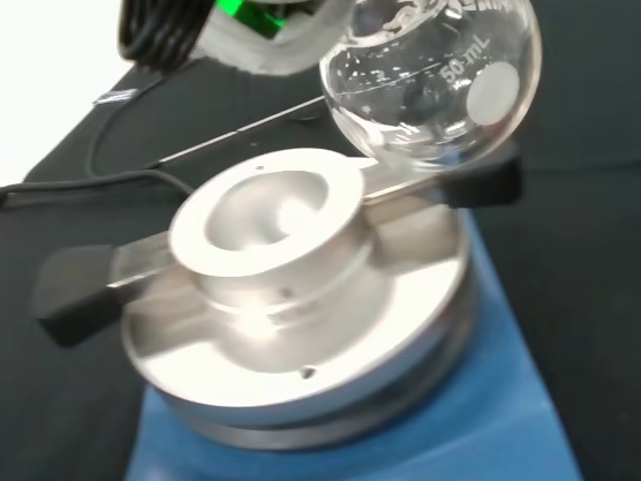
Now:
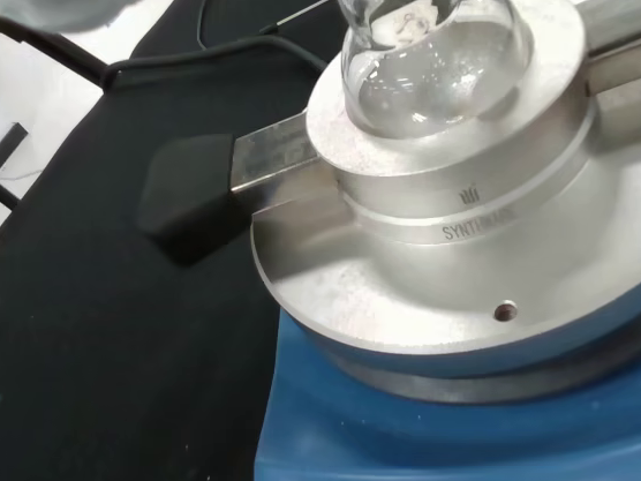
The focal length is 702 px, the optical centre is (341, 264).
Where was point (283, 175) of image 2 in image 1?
[151, 276]
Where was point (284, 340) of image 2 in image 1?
[149, 413]
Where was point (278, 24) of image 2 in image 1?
[161, 161]
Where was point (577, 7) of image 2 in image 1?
[360, 169]
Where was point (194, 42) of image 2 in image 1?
[84, 171]
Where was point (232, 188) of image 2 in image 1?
[109, 285]
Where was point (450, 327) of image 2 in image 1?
[269, 385]
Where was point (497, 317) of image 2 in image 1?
[303, 377]
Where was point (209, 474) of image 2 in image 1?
out of view
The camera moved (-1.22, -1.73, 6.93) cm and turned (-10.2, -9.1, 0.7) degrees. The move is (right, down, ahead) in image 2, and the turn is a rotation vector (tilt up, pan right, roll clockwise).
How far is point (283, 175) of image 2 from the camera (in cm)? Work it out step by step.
Match in image 1: (151, 276)
Lens distortion: small
With the camera's turn undone = (151, 276) rotated by (10.2, 9.1, -0.7) degrees = (265, 153)
Disparity in y = 153 - 175 = -22 px
Pixels from centre = 153 - 264 = -111 px
Depth = (focal length * move down - pixels from centre * move ahead) / disparity = (702 * (-1.73) - (-111) * 6.93) / (-22) = (-1214.46 - (-769.23)) / (-22) = -445.23 / (-22) = 20.2 cm
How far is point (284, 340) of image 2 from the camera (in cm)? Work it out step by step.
Match in image 1: (149, 413)
Lens distortion: small
With the camera's turn undone = (149, 413) rotated by (10.2, 9.1, -0.7) degrees = (269, 285)
Disparity in y = 285 - 340 = -55 px
Pixels from centre = 285 - 264 = 21 px
Depth = (focal length * move down - pixels from centre * move ahead) / disparity = (702 * (-1.73) - 21 * 6.93) / (-55) = (-1214.46 - 145.53) / (-55) = -1359.99 / (-55) = 24.7 cm
